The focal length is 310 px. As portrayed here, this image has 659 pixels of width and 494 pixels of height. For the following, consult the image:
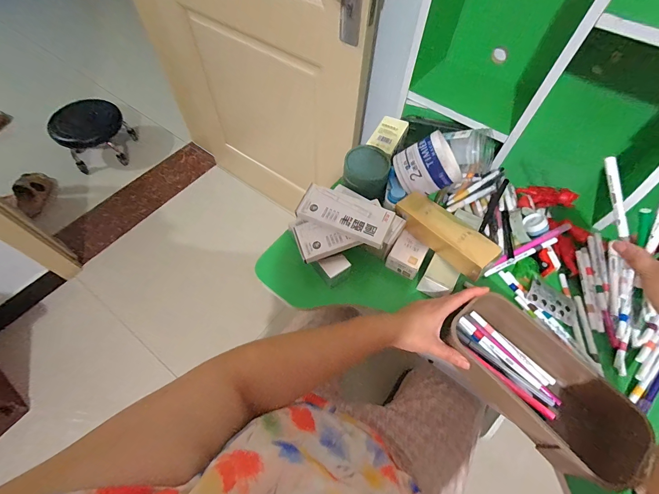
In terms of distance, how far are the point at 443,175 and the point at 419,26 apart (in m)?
0.27

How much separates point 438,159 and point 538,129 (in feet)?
0.99

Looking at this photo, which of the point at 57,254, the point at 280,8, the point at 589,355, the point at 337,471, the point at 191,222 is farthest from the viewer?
the point at 191,222

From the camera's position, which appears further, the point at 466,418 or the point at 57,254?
the point at 57,254

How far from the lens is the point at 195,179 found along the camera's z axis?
1.58 meters

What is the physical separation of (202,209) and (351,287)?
1.24m

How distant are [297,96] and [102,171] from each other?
3.557ft

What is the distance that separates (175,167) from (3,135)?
0.92m

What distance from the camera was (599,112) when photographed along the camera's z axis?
0.61m

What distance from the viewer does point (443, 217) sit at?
0.51 metres

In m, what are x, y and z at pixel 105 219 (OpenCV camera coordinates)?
(-1.037, -0.129, 1.447)

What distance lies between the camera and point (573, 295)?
53.0 cm

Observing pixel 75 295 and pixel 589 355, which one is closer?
pixel 589 355

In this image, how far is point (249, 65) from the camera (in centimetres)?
149.0

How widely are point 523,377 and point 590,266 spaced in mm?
247

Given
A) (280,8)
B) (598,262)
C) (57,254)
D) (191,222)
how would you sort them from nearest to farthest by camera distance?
(598,262) < (57,254) < (280,8) < (191,222)

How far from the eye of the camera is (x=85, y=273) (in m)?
1.29

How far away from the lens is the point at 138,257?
1.44 meters

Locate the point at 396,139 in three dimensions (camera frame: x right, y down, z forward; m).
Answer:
(0.129, -0.207, 0.603)

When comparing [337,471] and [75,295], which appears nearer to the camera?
[337,471]

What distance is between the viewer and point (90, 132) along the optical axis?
1.43 m

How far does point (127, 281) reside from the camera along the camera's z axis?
4.685 feet

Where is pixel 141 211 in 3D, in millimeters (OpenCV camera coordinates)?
(-915, -172, 1523)
